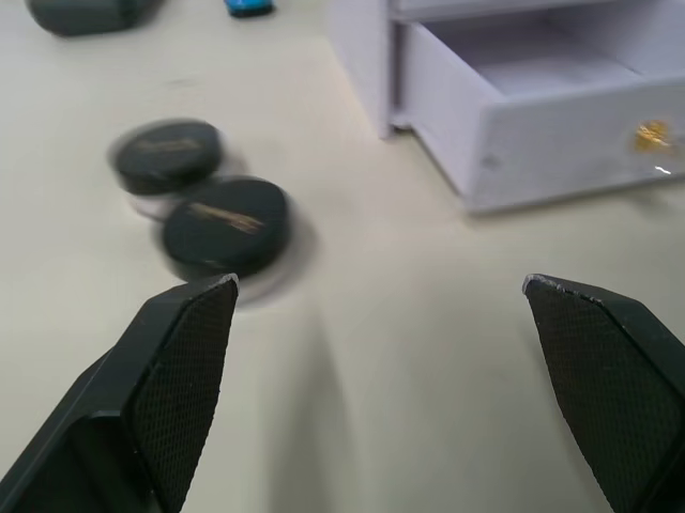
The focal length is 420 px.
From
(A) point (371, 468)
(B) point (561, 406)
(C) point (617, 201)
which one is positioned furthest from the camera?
(C) point (617, 201)

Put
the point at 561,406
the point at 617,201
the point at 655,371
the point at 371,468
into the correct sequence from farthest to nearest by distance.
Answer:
the point at 617,201 > the point at 371,468 > the point at 561,406 > the point at 655,371

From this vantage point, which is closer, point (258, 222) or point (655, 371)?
point (655, 371)

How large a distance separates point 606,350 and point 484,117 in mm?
103

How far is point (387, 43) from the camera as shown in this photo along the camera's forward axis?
0.704 ft

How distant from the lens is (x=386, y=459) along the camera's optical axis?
0.413 feet

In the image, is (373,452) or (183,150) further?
(183,150)

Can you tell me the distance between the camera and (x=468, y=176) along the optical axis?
0.17 m

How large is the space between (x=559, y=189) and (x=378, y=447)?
133 mm

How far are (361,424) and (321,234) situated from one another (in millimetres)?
90

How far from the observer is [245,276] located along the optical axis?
0.513ft

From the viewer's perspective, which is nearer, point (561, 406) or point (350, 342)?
point (561, 406)

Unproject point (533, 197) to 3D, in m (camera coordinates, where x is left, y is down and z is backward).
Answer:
(-0.086, -0.023, -0.184)

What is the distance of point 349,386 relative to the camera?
143 millimetres

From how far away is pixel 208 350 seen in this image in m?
0.08

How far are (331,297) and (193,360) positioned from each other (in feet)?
0.32

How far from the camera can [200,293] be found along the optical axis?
8.1 cm

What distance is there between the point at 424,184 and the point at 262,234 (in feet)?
0.33

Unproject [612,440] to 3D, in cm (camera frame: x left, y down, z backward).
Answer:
(-4.5, 3.2, -6.8)

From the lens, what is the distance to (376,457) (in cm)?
12.7

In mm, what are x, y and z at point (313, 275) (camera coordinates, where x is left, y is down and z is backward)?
(11, 10, -179)

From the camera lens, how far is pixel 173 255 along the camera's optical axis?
0.15 metres

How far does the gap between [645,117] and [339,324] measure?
0.14 metres
